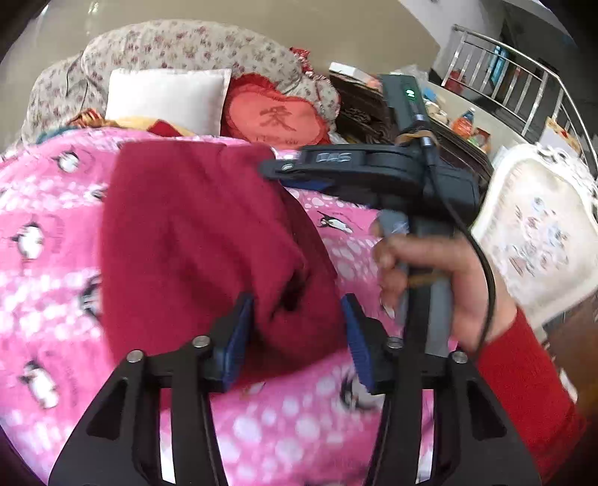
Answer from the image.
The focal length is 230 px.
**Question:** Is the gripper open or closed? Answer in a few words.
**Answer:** The gripper is open.

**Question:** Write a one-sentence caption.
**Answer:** A hand holds a second gripper device near a dark red garment on a pink penguin-print bed.

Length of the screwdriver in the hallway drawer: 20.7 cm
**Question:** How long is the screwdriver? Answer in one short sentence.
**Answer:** The screwdriver is 20.7 cm long.

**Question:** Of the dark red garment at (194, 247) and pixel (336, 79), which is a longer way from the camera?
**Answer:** Pixel (336, 79).

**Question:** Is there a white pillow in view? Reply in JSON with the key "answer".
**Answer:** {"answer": "yes"}

